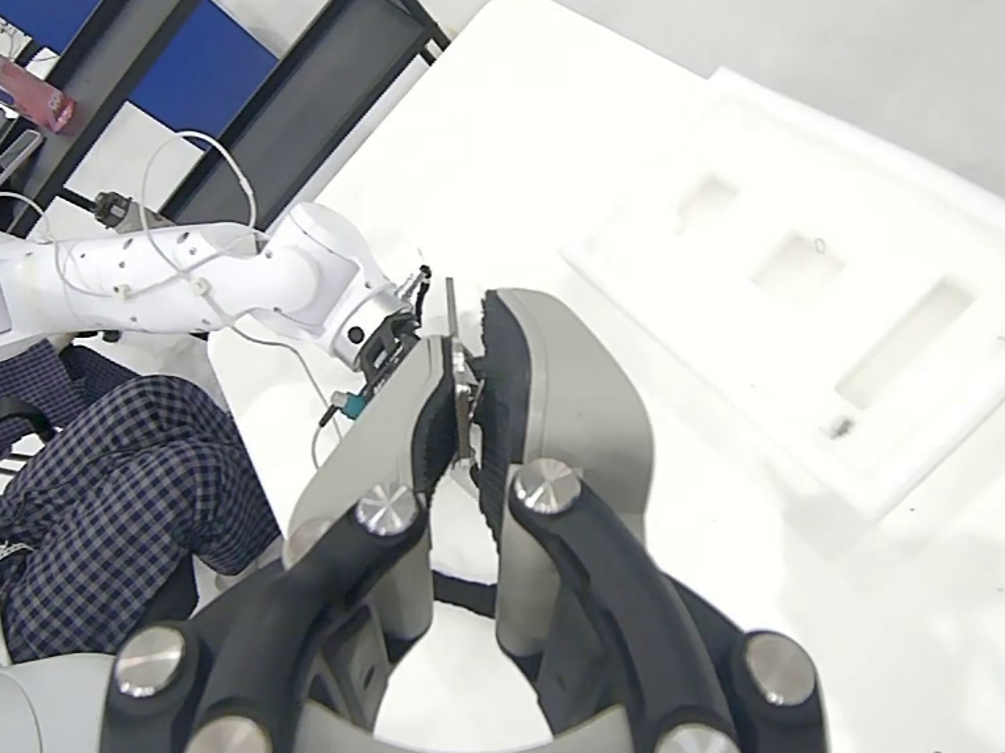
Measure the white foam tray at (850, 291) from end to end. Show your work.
Actual size ≈ 29.1 cm
Opposite edges: (689, 130), (998, 401)
Size in the image = √((998 − 689)² + (401 − 130)²) = 411 px
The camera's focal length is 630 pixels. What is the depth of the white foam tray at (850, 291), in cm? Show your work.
Depth = focal length × actual size / size in the image = 630 × 29.1 / 411 = 44.6 cm
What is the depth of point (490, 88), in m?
0.703
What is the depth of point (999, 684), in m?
0.329
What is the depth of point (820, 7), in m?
1.216
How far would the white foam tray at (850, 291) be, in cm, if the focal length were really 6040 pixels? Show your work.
Depth = focal length × actual size / size in the image = 6040 × 29.1 / 411 = 427.6 cm
